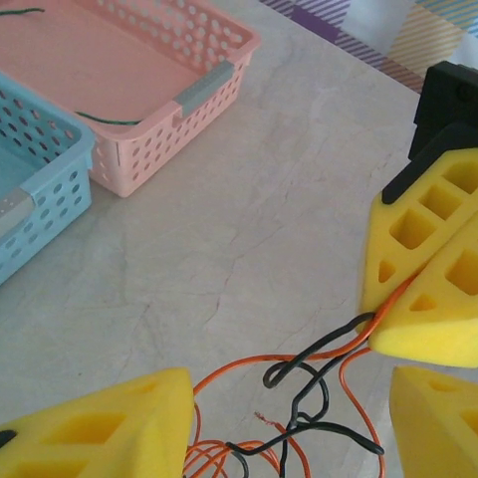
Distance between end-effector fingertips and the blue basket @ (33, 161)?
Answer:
About 0.335m.
